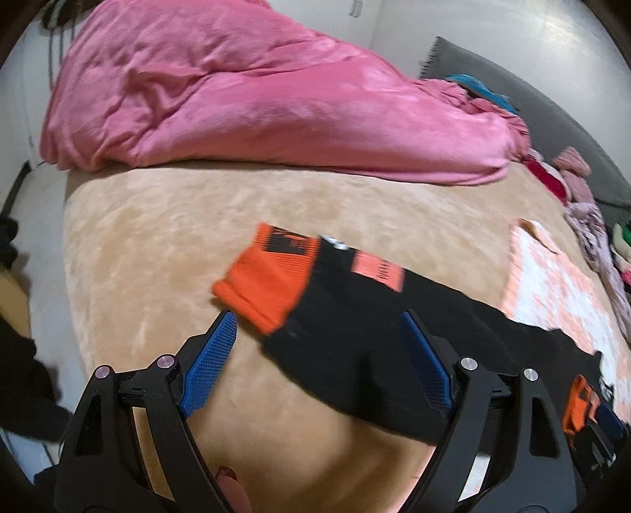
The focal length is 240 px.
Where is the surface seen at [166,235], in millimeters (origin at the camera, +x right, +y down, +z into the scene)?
(-124, -13, 175)

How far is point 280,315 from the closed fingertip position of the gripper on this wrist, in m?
0.023

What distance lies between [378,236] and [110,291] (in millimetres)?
242

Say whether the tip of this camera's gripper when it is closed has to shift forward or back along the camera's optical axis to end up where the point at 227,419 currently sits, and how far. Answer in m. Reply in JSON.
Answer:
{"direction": "back", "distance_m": 0.029}

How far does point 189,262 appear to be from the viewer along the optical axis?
0.165m

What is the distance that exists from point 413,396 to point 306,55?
415mm

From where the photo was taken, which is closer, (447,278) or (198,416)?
(198,416)

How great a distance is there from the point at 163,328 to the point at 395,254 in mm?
203

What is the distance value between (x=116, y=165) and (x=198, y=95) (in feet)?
0.470

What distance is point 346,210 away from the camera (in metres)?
0.253

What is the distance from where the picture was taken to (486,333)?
6.34 inches

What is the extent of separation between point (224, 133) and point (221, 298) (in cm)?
19.1

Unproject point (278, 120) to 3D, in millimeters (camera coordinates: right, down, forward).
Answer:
(-41, -145, 241)

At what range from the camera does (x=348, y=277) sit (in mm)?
175

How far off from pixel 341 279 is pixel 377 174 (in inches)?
8.31

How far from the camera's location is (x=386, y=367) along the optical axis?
0.443 ft

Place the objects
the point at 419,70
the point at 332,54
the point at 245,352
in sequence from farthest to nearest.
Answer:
the point at 419,70, the point at 332,54, the point at 245,352

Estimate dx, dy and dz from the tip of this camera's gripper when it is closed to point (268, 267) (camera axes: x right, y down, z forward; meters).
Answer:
(-0.030, -0.024, 0.025)

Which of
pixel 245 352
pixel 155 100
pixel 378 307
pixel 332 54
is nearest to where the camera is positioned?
pixel 245 352

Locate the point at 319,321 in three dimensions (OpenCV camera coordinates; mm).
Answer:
(3, 44, 148)

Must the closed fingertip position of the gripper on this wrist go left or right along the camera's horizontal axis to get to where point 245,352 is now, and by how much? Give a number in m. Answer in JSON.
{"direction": "left", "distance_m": 0.041}

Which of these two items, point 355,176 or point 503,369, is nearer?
point 503,369

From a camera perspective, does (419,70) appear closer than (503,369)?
No

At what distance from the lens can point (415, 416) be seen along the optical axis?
0.115 meters

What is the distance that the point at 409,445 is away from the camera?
0.105 metres

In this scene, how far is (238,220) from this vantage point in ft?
0.688

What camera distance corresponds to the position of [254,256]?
0.154 metres
